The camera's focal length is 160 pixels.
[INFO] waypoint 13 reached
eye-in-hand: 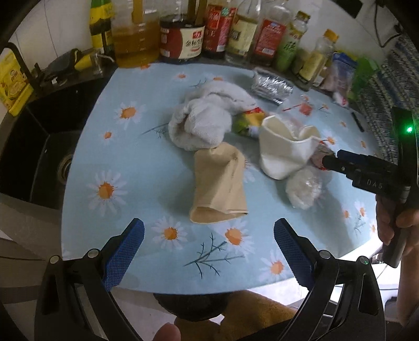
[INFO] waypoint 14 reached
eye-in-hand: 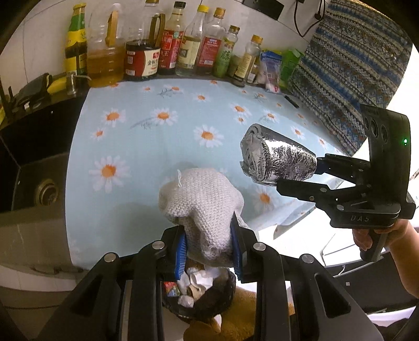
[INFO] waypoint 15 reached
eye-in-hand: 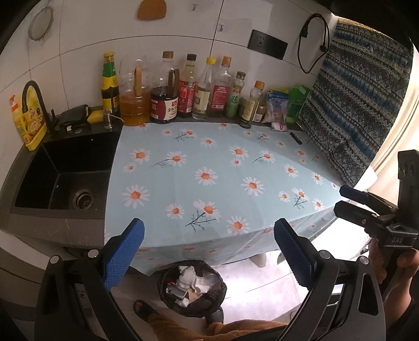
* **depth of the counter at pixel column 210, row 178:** 420 mm.
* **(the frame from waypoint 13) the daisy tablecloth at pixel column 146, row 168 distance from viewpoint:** 199 mm.
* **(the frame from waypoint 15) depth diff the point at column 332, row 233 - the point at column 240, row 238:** 689 mm.
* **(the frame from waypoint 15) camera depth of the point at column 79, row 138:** 441 mm.
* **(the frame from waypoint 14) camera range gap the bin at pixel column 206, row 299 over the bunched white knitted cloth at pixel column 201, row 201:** 362 mm.
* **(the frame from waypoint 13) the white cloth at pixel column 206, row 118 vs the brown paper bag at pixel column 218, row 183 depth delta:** 29 mm.
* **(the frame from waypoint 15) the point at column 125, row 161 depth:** 402 mm.
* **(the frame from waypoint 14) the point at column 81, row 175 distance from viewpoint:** 183 mm.
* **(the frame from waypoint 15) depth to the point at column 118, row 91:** 438 mm.
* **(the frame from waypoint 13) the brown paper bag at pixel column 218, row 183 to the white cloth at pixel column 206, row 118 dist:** 77 mm.
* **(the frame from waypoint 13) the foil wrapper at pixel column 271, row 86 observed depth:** 246 mm.
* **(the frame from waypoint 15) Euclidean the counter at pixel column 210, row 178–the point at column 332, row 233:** 1339 mm.
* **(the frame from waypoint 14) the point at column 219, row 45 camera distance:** 391 mm.
